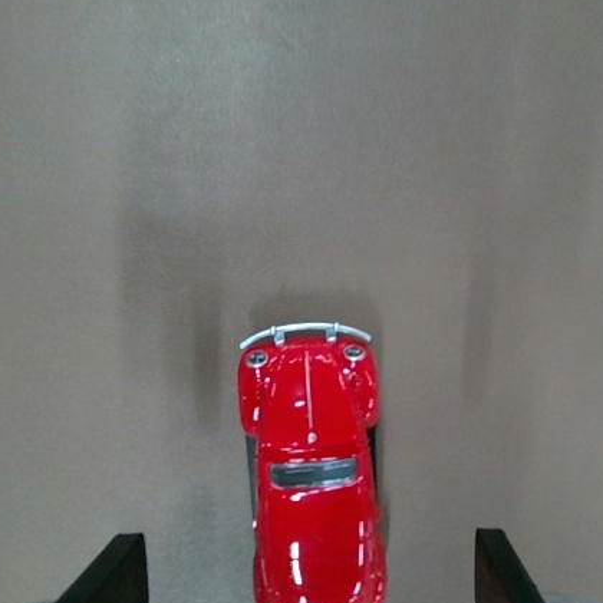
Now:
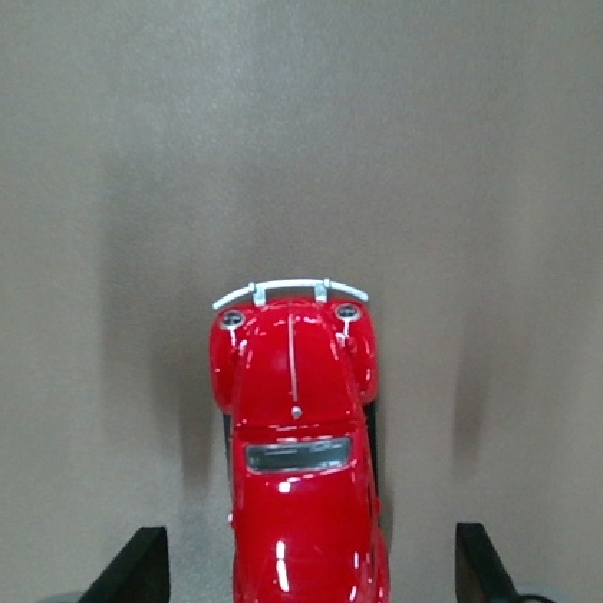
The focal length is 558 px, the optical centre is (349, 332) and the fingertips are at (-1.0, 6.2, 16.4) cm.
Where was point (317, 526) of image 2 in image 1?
[327, 531]
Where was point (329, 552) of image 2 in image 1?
[336, 553]
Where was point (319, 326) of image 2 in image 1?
[330, 364]
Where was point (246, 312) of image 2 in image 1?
[268, 351]
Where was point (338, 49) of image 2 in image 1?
[346, 126]
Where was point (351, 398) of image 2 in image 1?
[356, 424]
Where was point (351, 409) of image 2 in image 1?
[356, 434]
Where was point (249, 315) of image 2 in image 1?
[271, 353]
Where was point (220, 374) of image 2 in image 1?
[246, 402]
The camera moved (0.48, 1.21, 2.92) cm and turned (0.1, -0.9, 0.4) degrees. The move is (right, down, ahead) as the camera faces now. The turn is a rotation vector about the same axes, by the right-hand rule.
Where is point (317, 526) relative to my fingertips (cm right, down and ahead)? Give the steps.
In image 1: (327, 531)
Lens distortion: small
Corrected for the turn = (327, 531) rotated by (-0.1, 0.9, -0.4) degrees = (337, 532)
Parallax in x = 337 - 317 = 20 px
Pixels from centre = 337 - 349 = -12 px
Depth = (focal length * move right - pixels from centre * move ahead) / parallax = (558 * 0.48 - (-12) * 2.92) / 20 = (267.84 - (-35.04)) / 20 = 302.88 / 20 = 15.1 cm
Right of the camera = (x - centre x) * depth / focal length = (317 - 349) * 15.1 / 558 = -0.9 cm
Down from the camera = (y - centre y) * depth / focal length = (526 - 332) * 15.1 / 558 = 5.2 cm
Offset = (right, down, depth) - fingertips = (-0.9, 5.2, 15.1) - (-1.0, 6.2, 16.4) = (0.1, -1.0, -1.3) cm
Between the fingers? maybe
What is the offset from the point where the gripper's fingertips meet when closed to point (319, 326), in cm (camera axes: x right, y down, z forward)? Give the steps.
In image 1: (330, 364)
Lens distortion: small
Corrected for the turn = (330, 364) rotated by (-0.1, 0.9, -0.4) degrees = (339, 365)
Parallax in y = 365 - 326 = 39 px
Pixels from centre = 365 - 332 = 33 px
Depth = (focal length * move down - pixels from centre * move ahead) / parallax = (558 * 1.21 - 33 * 2.92) / 39 = (675.18 - 96.36) / 39 = 578.82 / 39 = 14.8 cm
Right of the camera = (x - centre x) * depth / focal length = (319 - 349) * 14.8 / 558 = -0.8 cm
Down from the camera = (y - centre y) * depth / focal length = (326 - 332) * 14.8 / 558 = -0.2 cm
Offset = (right, down, depth) - fingertips = (-0.8, -0.2, 14.8) - (-1.0, 6.2, 16.4) = (0.2, -6.4, -1.6) cm
Between the fingers? no
